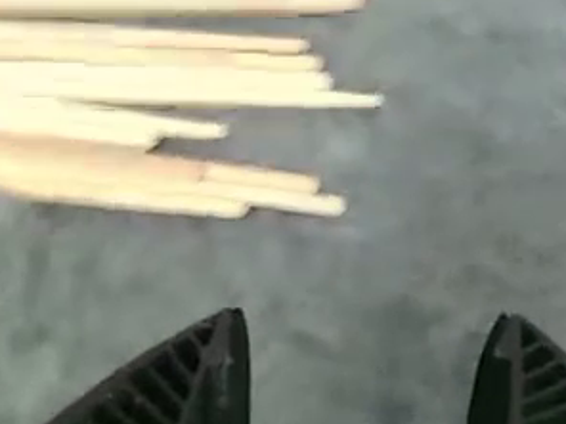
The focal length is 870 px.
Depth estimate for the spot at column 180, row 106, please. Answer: 25.2 cm
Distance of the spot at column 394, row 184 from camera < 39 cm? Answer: yes
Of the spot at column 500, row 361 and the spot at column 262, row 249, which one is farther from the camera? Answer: the spot at column 262, row 249
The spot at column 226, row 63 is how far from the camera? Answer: 25.8 cm
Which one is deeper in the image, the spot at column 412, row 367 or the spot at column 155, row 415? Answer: the spot at column 412, row 367
